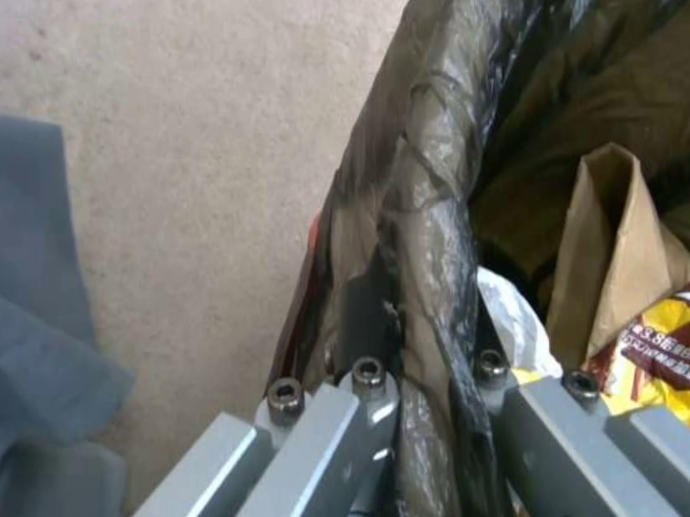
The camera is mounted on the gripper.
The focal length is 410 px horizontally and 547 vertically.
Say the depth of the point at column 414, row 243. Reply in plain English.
By my estimate, the point at column 414, row 243 is 109 millimetres from the camera.

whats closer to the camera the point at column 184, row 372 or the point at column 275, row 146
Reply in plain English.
In this photo, of the point at column 184, row 372 and the point at column 275, row 146, the one closer to the camera is the point at column 184, row 372.

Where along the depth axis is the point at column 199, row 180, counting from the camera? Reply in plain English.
In this image, the depth of the point at column 199, row 180 is roughly 441 millimetres.

